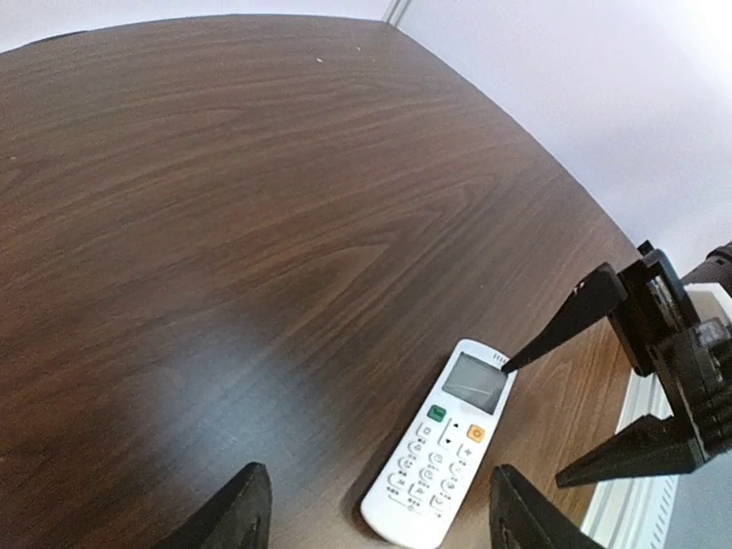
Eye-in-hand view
[INFO] required lateral move for the remote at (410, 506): right
[INFO] forward reach from fingertips to the remote: 5.0 cm
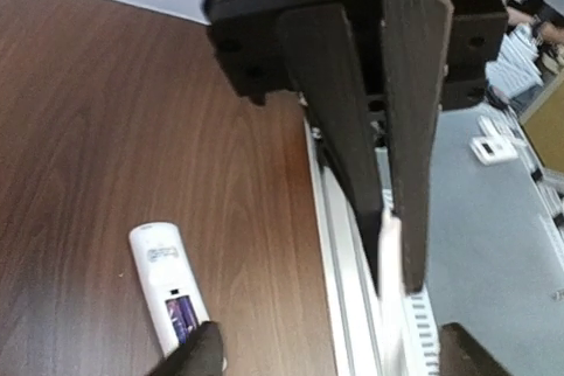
[INFO] required lateral move for the white remote control at (165, 271): left
[INFO] forward reach from fingertips to the white remote control at (165, 271): 15.8 cm
